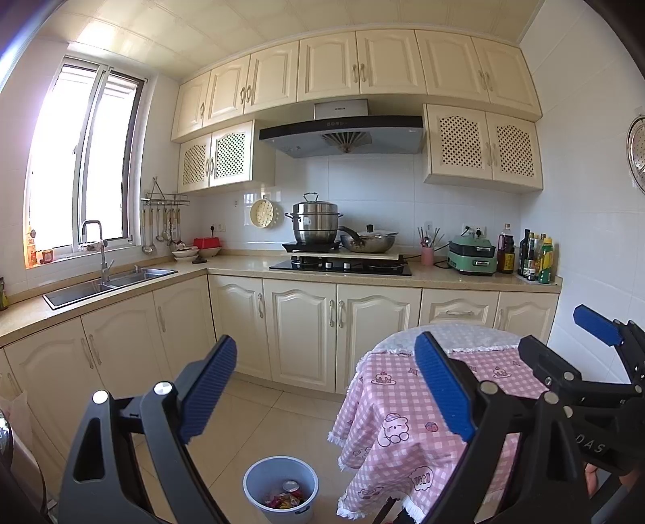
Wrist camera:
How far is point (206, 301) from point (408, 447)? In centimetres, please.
about 140.6cm
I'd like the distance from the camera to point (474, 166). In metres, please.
about 1.114m
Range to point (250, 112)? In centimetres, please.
about 130.6cm
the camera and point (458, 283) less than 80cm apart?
no
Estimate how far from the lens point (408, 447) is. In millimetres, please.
about 332mm
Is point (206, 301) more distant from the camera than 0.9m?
yes
